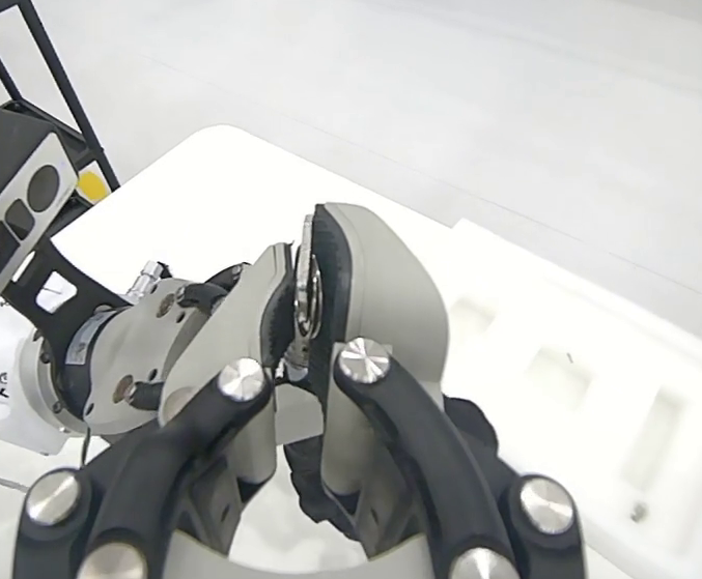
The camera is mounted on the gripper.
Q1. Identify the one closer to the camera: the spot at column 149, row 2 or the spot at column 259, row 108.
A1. the spot at column 259, row 108

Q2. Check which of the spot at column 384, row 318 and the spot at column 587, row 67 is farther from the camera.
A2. the spot at column 587, row 67

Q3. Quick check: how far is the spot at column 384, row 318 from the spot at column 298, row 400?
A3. 0.07 m

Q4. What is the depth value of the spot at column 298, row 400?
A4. 0.16 m

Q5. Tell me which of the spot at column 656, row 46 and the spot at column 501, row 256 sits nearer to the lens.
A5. the spot at column 501, row 256

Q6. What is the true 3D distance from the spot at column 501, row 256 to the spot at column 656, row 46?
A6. 2.05 m

